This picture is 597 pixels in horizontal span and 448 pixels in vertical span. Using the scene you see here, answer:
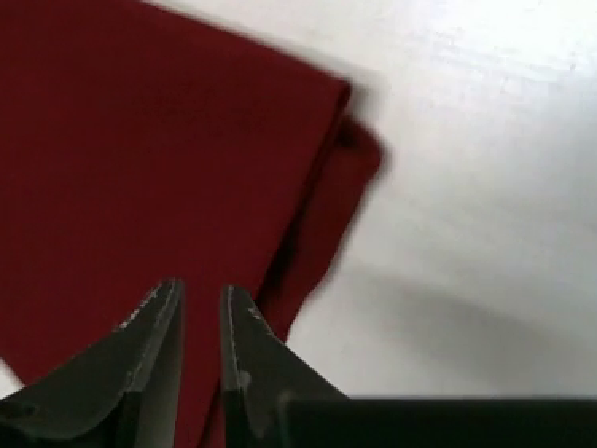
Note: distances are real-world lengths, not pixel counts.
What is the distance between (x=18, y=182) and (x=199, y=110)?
0.132 m

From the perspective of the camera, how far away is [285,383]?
0.286 feet

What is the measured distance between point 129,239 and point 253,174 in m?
0.080

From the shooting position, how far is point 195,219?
0.267 m

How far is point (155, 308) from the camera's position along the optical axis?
122 mm

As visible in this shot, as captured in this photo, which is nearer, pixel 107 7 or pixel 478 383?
pixel 478 383

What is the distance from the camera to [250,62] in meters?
0.240

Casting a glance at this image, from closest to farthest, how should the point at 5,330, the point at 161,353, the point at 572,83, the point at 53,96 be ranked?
1. the point at 161,353
2. the point at 572,83
3. the point at 53,96
4. the point at 5,330

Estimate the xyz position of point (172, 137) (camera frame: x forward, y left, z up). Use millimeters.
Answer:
(266, 55, 37)

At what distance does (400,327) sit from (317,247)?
42 mm

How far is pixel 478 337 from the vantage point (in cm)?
21.9

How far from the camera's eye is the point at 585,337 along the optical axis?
20.3 centimetres

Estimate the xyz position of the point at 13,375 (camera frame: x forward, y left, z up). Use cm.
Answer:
(36.2, 17.4, -9.3)

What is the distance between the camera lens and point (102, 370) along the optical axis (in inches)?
3.47

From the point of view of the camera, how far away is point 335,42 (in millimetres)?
224

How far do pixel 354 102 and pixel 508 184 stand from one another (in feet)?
0.193

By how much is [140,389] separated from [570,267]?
0.159 metres

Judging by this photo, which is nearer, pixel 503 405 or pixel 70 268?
pixel 503 405

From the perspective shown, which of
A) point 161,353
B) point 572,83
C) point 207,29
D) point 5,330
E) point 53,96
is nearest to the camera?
point 161,353

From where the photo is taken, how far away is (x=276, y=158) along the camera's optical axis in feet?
0.789

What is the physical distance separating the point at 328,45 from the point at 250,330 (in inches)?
5.66

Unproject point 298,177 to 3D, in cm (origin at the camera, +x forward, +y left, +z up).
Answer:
(23.7, 0.1, 1.7)

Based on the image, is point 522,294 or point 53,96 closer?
point 522,294
